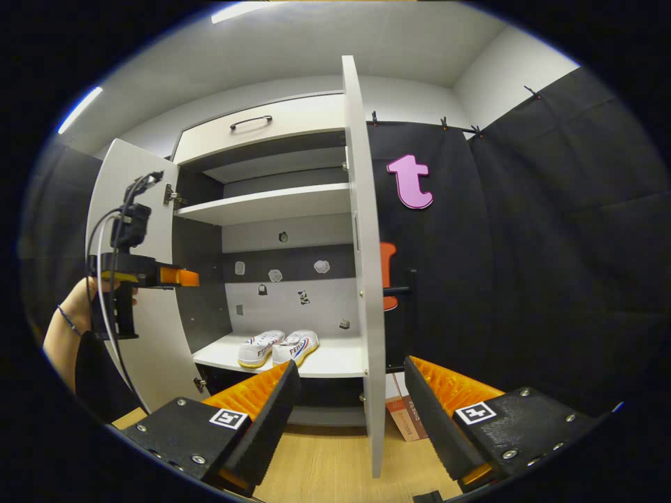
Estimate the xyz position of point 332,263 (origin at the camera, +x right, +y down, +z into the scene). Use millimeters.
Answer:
(-11, 43, 733)

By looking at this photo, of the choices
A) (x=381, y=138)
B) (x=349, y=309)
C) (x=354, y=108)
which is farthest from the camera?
(x=381, y=138)

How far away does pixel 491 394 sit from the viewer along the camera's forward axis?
68 mm

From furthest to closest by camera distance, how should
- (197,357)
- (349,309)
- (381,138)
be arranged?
(381,138) → (349,309) → (197,357)

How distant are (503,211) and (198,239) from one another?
1.199m

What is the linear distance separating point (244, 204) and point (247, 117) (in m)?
0.288

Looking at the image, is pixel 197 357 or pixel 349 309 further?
pixel 349 309

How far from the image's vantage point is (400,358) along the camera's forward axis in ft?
2.686

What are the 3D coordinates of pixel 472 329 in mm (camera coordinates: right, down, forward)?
(597, 385, 787)

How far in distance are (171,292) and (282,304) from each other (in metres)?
0.381

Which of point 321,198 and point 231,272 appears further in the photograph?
point 231,272

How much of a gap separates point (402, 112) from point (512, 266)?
1.287 m

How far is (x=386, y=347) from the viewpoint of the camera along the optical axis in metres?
0.832

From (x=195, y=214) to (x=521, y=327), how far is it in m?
1.233

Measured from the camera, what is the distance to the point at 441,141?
0.920 metres

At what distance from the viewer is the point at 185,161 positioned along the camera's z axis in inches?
18.98

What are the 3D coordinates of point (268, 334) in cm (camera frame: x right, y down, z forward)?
(-21.5, 29.5, 64.1)

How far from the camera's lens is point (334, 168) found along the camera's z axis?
2.384 ft

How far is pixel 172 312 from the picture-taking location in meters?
0.438

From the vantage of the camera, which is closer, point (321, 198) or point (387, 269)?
point (321, 198)

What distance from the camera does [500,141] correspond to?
2.398 feet

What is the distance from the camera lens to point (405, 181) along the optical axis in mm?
883

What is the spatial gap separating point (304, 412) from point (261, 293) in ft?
1.542
